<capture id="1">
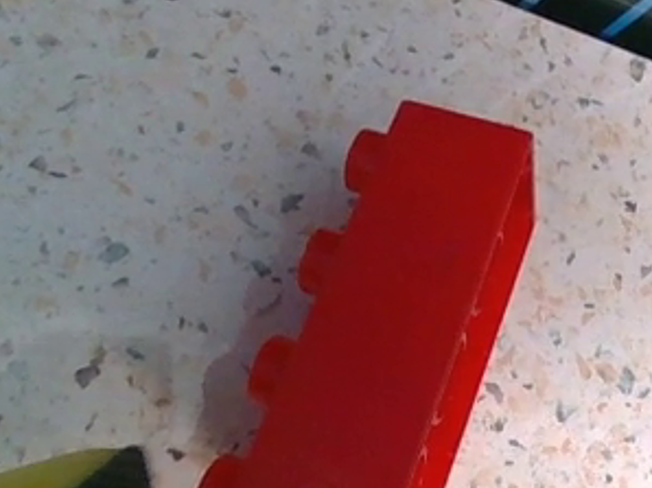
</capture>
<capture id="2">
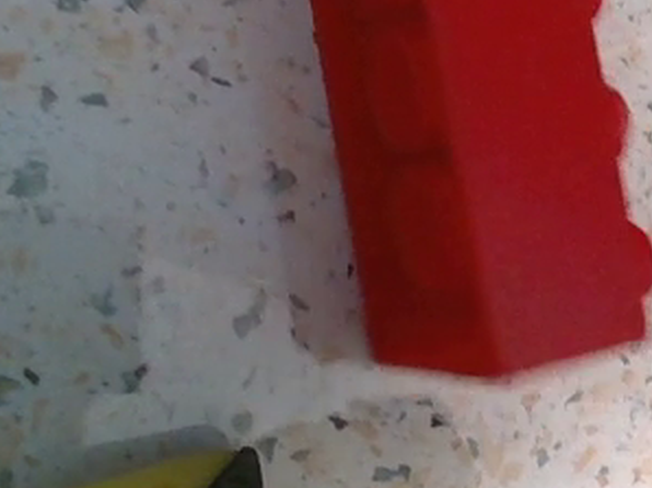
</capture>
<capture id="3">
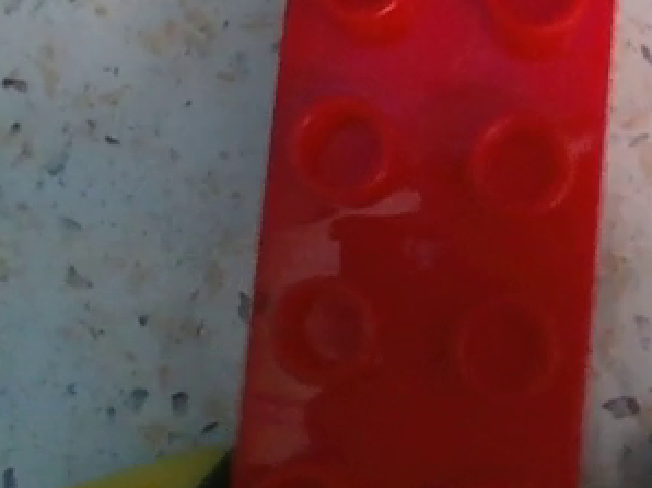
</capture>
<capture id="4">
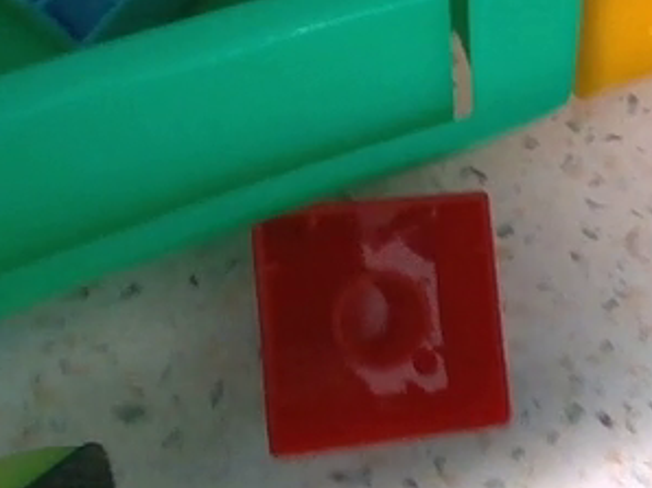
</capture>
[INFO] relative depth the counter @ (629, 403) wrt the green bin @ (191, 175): 0.039 meters
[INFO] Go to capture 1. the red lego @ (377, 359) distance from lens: 0.103 meters
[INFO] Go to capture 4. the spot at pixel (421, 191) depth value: 0.137 meters
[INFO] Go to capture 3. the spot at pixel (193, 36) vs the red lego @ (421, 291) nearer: the red lego @ (421, 291)
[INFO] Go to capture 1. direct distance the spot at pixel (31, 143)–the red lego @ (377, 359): 0.062 meters
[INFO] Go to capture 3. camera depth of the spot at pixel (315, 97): 0.080 meters
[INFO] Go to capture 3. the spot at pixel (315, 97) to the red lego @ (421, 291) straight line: 0.020 meters
